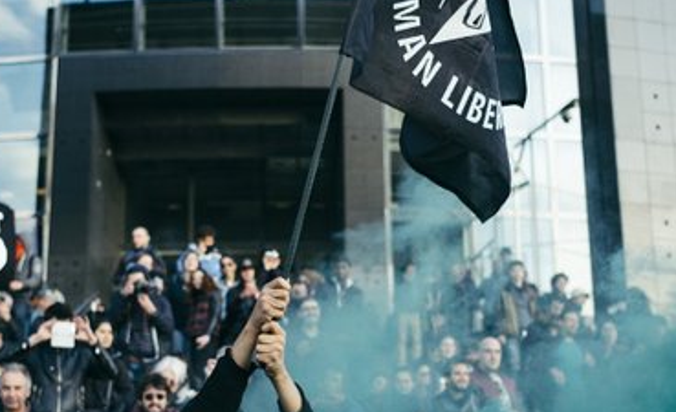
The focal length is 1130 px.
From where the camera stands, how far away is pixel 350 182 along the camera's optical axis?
19.7 meters

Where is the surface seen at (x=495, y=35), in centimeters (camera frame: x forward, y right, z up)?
(537, 73, 79)

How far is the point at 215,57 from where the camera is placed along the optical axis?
786 inches

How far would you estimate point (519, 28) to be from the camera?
2133cm

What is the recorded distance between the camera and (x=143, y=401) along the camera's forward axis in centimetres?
619

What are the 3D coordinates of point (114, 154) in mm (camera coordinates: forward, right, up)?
(21049, -4196, 968)

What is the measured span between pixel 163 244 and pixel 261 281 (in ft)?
33.5

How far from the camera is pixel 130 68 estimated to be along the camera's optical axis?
19.9m

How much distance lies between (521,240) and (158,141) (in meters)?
7.04

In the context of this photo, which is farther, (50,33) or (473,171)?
(50,33)

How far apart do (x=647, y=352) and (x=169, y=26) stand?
626 inches

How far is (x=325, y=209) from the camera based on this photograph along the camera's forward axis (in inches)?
840

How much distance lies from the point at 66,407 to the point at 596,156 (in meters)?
8.21

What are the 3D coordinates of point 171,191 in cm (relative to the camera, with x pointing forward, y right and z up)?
(2206, -327, 29)

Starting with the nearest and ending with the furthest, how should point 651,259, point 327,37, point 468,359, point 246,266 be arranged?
point 468,359
point 246,266
point 651,259
point 327,37

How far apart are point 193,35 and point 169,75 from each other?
93 centimetres

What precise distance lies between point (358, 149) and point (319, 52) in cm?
186

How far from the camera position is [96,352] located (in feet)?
28.6

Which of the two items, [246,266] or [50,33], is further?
[50,33]

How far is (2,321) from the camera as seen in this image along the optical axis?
440 inches

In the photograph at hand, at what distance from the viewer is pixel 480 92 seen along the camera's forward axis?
461 cm

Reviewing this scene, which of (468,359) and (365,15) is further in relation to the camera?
(468,359)

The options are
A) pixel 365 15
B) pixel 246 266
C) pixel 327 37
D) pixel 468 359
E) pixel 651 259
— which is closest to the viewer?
pixel 365 15
